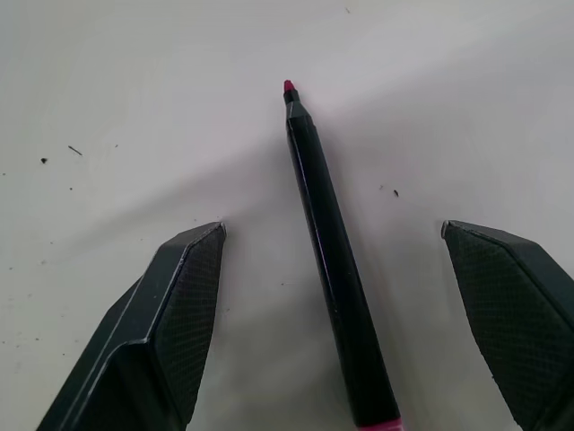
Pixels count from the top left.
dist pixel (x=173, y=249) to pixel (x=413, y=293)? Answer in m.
0.066 m
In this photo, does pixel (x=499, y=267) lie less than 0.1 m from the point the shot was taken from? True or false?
true
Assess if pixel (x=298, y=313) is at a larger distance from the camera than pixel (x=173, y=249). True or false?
true
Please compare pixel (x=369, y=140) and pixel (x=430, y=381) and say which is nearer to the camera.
pixel (x=430, y=381)
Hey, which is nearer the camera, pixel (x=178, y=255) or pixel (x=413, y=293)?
pixel (x=178, y=255)
